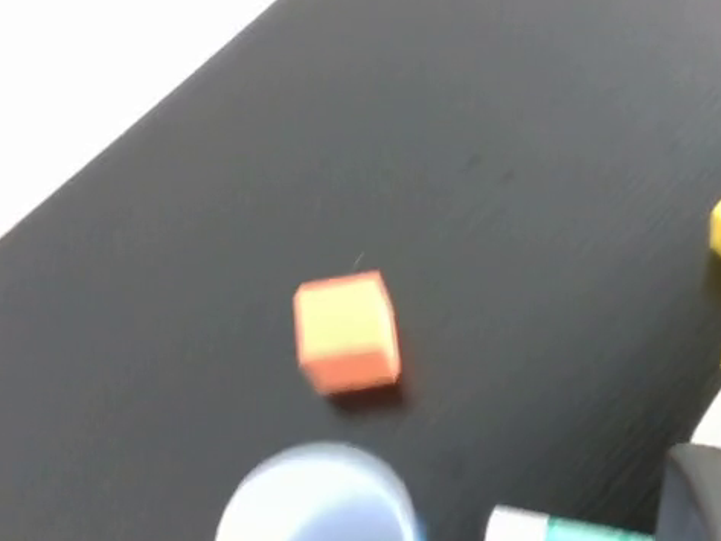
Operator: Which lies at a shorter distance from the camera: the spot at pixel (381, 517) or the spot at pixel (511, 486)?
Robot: the spot at pixel (381, 517)
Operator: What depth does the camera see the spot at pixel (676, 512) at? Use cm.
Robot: 10.8 centimetres
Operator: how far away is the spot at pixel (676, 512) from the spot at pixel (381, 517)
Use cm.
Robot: 17.5 centimetres
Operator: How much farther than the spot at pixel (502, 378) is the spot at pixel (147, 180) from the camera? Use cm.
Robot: 10.9 centimetres
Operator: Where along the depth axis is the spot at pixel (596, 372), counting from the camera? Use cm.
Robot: 39.5 centimetres
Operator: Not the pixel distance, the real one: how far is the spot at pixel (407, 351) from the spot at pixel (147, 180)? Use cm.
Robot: 18.8 centimetres
